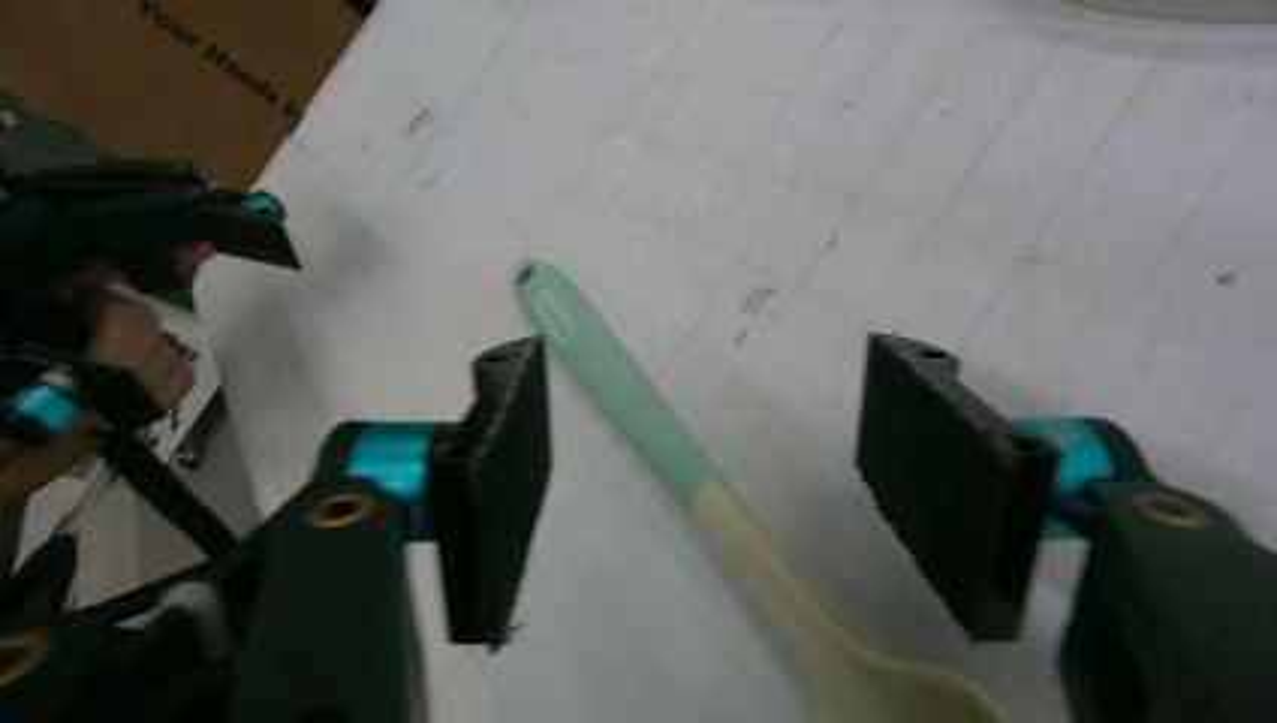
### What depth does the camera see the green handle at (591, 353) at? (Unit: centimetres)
17.8 centimetres

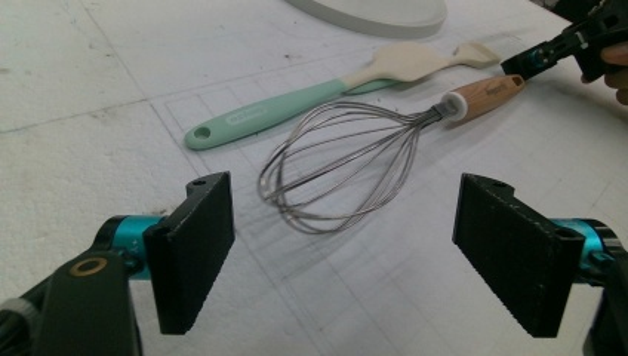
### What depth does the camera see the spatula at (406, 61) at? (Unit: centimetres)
24.2 centimetres

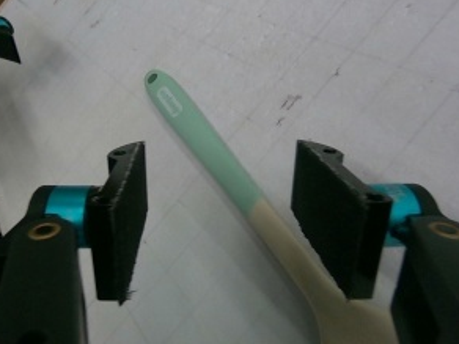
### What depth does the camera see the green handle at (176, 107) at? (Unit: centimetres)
17.8 centimetres

